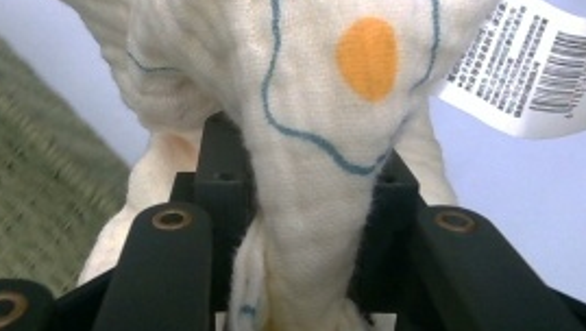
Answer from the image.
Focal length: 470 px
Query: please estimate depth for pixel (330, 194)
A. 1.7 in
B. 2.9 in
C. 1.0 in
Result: B. 2.9 in
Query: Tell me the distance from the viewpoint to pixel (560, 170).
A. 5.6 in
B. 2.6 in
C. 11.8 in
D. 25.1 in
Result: C. 11.8 in
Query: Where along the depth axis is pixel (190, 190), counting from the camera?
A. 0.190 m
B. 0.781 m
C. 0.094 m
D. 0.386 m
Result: C. 0.094 m
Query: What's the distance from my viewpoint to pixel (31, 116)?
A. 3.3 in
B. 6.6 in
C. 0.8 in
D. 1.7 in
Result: B. 6.6 in
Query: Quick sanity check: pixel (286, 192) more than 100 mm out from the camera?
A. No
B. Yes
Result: A. No
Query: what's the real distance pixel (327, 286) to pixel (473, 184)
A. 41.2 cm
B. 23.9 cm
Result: B. 23.9 cm
